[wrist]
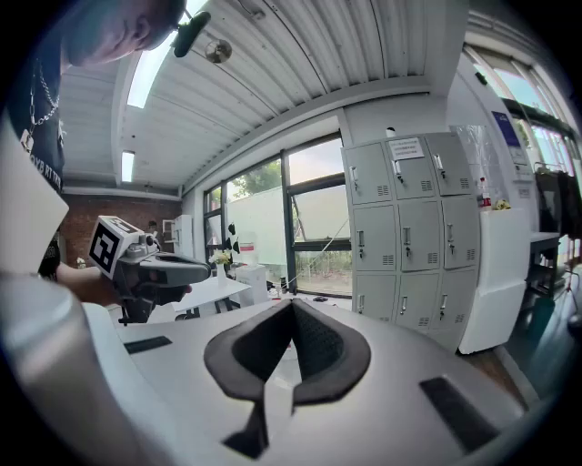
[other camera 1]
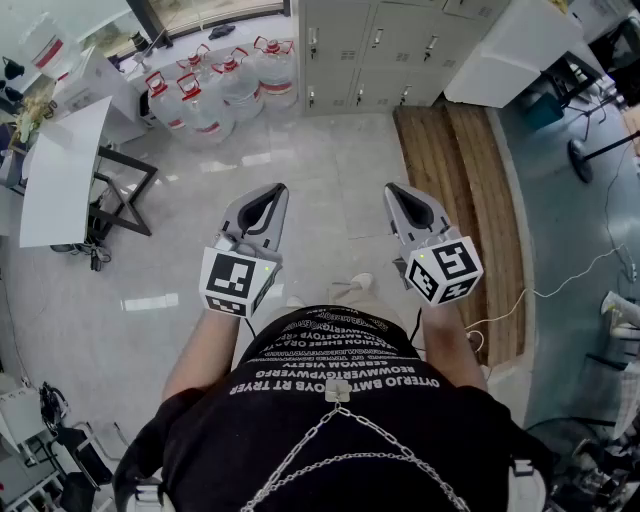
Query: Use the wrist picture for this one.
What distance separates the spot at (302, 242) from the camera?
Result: Measured from the camera, the spot at (302, 242) is 1.9 m away.
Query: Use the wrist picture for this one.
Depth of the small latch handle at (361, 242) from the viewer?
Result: The depth at the small latch handle at (361, 242) is 0.9 m.
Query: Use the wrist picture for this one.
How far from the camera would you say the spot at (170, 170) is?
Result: The estimated depth of the spot at (170, 170) from the camera is 2.4 m.
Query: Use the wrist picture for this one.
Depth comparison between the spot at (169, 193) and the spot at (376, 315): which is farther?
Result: Between the spot at (169, 193) and the spot at (376, 315), the greater distance from the camera belongs to the spot at (169, 193).
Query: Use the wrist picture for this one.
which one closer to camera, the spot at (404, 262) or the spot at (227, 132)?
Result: Between the spot at (404, 262) and the spot at (227, 132), the one that comes first in depth is the spot at (404, 262).
